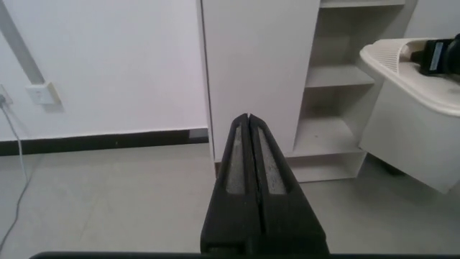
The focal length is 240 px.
the floor located at (x=107, y=194) distance from lens ... 0.855 meters
measured distance the point at (x=445, y=217) to the floor located at (x=107, y=194) ... 1.177 meters
the point at (x=316, y=78) camera range ... 0.730 meters
the point at (x=445, y=217) depth value ... 0.765 meters
camera depth of the point at (x=453, y=30) ... 0.511 meters
